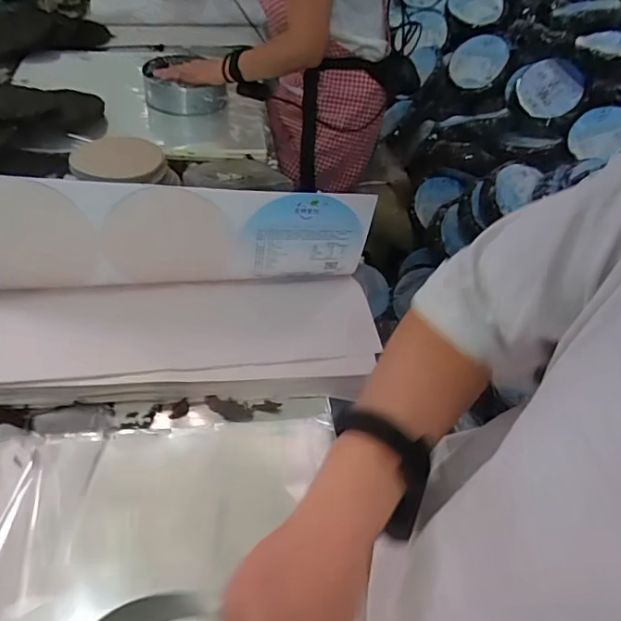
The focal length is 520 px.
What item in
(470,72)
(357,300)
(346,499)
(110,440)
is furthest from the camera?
(470,72)

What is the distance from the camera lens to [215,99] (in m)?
1.120

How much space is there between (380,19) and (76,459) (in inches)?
37.55

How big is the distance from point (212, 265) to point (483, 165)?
788 millimetres

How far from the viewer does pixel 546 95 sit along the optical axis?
117.8 centimetres

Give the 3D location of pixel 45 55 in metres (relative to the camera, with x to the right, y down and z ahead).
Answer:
(-0.670, -0.646, 1.308)

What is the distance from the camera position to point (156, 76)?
1.112m

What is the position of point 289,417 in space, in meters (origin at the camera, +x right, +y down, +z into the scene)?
(-0.024, 0.122, 0.591)

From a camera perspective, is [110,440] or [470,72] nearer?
[110,440]

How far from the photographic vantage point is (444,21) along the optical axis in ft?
4.685

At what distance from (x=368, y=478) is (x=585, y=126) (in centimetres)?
109.3

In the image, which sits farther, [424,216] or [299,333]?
[424,216]

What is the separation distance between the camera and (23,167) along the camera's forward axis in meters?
0.936

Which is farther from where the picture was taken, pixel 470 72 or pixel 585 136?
pixel 470 72

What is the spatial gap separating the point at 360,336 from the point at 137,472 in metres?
0.304

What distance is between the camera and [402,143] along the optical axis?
1.329 metres

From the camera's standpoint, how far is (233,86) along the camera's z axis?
1080mm

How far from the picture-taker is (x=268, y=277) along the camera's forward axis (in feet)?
2.325

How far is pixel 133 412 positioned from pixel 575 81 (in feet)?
3.845

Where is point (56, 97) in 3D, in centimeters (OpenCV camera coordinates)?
(-52.0, -43.5, 105.6)

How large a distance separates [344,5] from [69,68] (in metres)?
0.779

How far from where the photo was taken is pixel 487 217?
1.066 m

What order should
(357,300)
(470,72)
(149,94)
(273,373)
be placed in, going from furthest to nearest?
(470,72) → (149,94) → (357,300) → (273,373)
